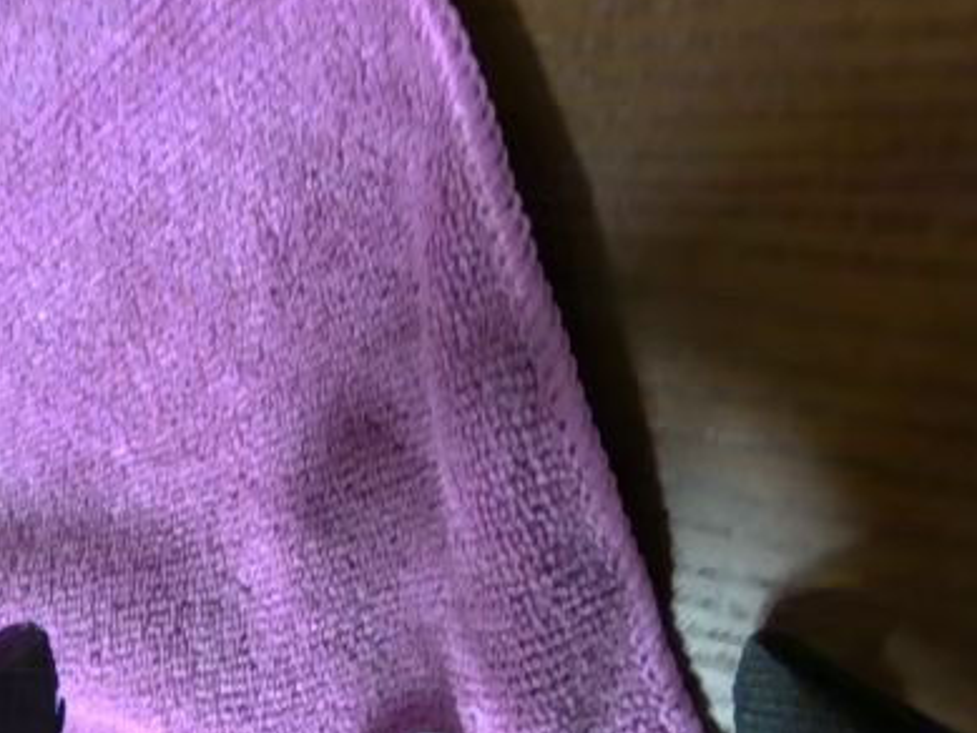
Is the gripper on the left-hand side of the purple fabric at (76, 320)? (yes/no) no
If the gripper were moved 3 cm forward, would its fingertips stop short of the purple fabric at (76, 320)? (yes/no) yes
